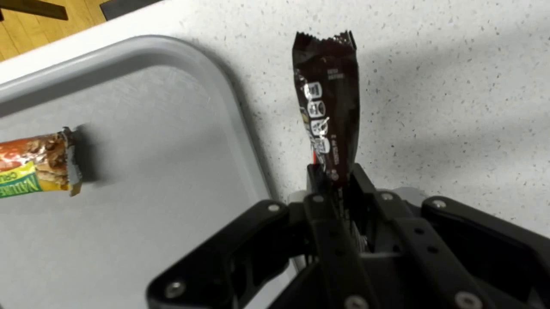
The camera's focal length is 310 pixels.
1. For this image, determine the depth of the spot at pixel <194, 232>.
Estimated at 274 millimeters.
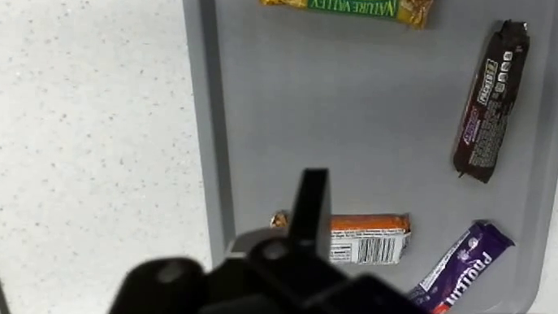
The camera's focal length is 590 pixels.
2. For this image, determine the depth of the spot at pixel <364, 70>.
Estimated at 459 millimeters.
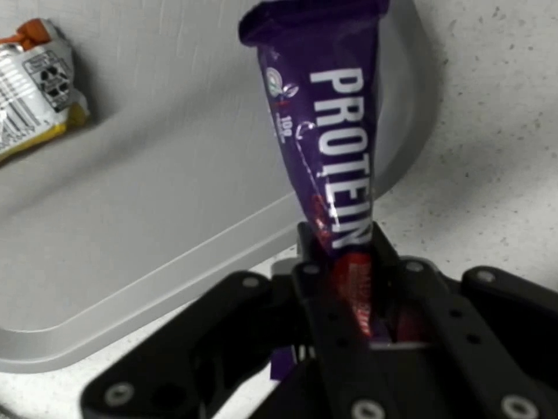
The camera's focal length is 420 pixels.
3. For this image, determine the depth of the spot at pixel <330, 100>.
Estimated at 124 millimeters.
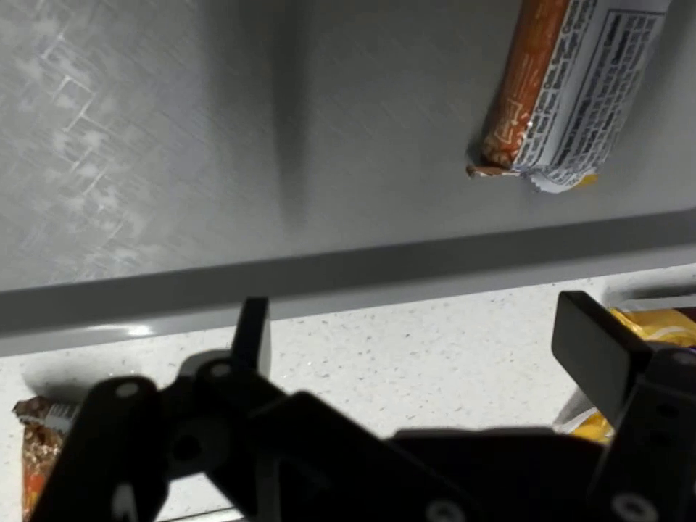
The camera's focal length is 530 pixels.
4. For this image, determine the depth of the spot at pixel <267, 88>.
Estimated at 174 millimeters.
